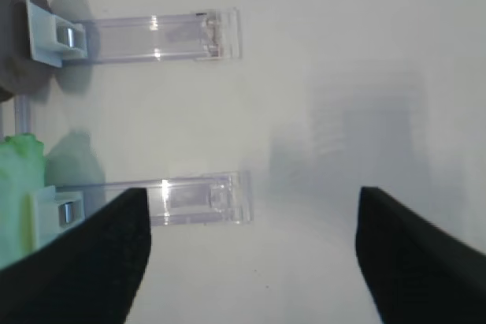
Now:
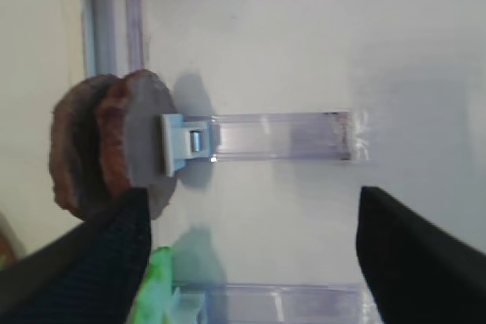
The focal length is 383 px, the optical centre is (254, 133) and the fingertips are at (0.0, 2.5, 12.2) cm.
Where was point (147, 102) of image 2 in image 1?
out of view
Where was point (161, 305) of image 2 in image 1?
[23, 183]
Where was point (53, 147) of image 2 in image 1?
out of view
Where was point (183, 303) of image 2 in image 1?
[57, 198]
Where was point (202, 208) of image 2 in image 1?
[82, 113]
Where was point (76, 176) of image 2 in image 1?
out of view
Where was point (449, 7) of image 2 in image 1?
out of view
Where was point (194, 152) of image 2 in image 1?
[64, 44]
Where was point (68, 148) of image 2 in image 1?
out of view
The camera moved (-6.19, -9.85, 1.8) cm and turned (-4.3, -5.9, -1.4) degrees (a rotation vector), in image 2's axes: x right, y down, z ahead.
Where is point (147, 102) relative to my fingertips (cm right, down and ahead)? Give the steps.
In image 1: out of view, so can't triangulate
Depth ≈ 22.7 cm
Right of the camera = (x − centre x) × depth ÷ focal length = (147 − 254) × 22.7 ÷ 383 = -6.3 cm
Down from the camera = (y − centre y) × depth ÷ focal length = (102 − 133) × 22.7 ÷ 383 = -1.8 cm
Offset = (right, down, depth) − fingertips = (-6.3, -1.8, 22.7) − (0.0, 2.5, 12.2) = (-6.3, -4.3, 10.5) cm
If I closed now, would that point be between the fingertips? no
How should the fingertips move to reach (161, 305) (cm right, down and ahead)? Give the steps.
In image 1: (23, 183)
Lens distortion: small
Corrected for the turn = (23, 183) rotated by (4.3, 5.9, 1.4) degrees = (74, 147)
Parallax in y = 147 − 305 = -158 px
Pixels from centre = 147 − 133 = 14 px
Depth = (focal length × move down − pixels from centre × move ahead) ÷ parallax = (383 × (-9.85) − 14 × 1.8) ÷ (-158) = (-3772.55 − 25.2) ÷ (-158) = -3797.75 ÷ (-158) = 24.0 cm
Right of the camera = (x − centre x) × depth ÷ focal length = (161 − 254) × 24.0 ÷ 383 = -5.8 cm
Down from the camera = (y − centre y) × depth ÷ focal length = (305 − 133) × 24.0 ÷ 383 = 10.8 cm
Offset = (right, down, depth) − fingertips = (-5.8, 10.8, 24.0) − (0.0, 2.5, 12.2) = (-5.8, 8.3, 11.8) cm
If I closed now, would that point be between the fingertips? no
